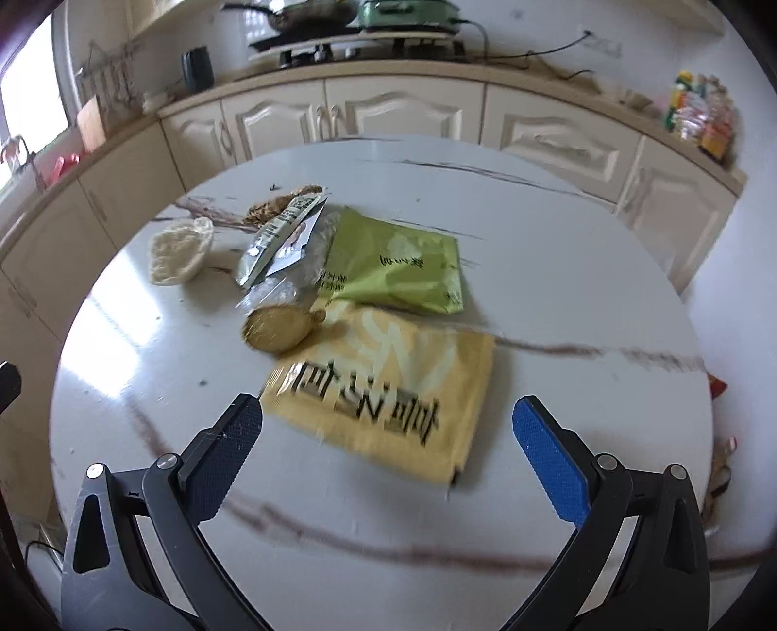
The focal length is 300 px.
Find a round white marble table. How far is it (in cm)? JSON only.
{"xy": [559, 272], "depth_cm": 18.3}
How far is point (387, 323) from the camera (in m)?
0.15
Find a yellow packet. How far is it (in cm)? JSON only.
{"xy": [389, 384], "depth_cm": 13.0}
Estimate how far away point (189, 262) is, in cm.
17.1
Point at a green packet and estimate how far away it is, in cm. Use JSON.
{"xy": [394, 262], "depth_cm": 16.8}
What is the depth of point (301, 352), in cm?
14.1
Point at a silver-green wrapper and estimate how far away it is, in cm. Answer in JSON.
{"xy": [279, 231], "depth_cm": 17.5}
